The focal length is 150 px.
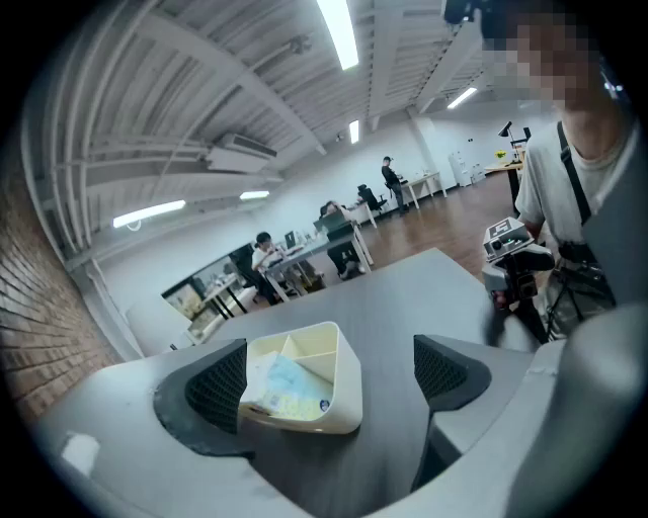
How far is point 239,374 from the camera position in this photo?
8.4 cm

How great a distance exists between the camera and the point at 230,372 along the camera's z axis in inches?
2.94

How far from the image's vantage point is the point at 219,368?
65 millimetres

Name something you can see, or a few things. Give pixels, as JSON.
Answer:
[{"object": "box", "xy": [344, 400]}]

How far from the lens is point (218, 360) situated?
66 millimetres

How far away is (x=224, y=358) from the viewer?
71 millimetres

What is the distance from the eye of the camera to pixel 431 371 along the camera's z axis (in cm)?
7.5
